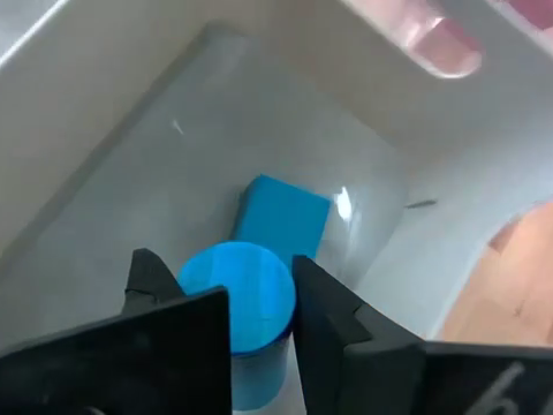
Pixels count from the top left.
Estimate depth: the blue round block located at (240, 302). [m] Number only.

0.087

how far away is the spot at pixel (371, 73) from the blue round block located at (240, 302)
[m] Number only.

0.111

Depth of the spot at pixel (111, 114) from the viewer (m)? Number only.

0.140

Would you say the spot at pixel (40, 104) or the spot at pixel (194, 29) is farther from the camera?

spot at pixel (194, 29)

